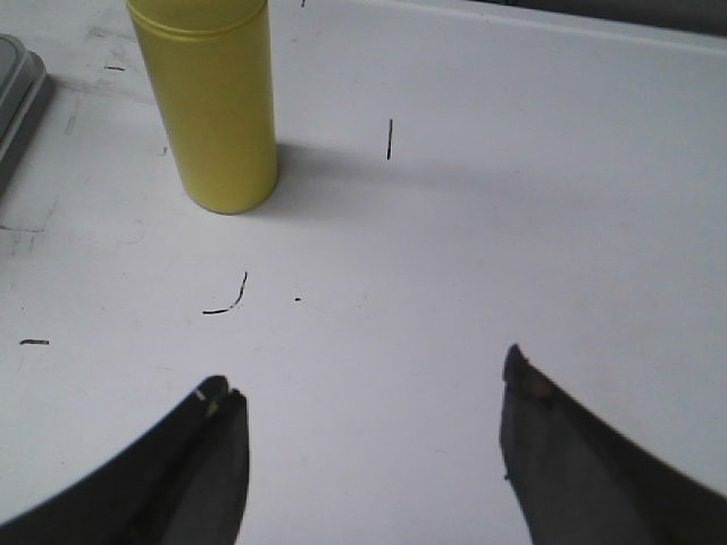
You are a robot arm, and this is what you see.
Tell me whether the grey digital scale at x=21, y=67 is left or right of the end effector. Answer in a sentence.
The grey digital scale lies to the gripper's left.
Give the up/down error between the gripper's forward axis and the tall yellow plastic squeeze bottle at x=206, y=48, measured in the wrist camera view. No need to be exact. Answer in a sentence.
Relative to where the jaws point in the wrist view, the tall yellow plastic squeeze bottle is 3 inches up.
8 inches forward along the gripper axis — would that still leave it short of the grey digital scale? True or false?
True
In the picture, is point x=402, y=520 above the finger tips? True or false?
False.
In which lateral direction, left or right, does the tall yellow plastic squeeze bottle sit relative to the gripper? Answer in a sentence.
From the hand's current position, the tall yellow plastic squeeze bottle is to the left.
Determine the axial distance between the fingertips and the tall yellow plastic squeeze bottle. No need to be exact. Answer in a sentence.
The fingertips would draw even with the tall yellow plastic squeeze bottle after a forward move of 7 inches.
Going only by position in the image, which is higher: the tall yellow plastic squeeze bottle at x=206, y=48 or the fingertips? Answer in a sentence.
The tall yellow plastic squeeze bottle at x=206, y=48 is higher in the image.
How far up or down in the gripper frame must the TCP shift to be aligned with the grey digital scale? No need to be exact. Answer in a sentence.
Aligning the fingers with the grey digital scale, as seen in the wrist camera, takes a vertical move of 2 inches up.
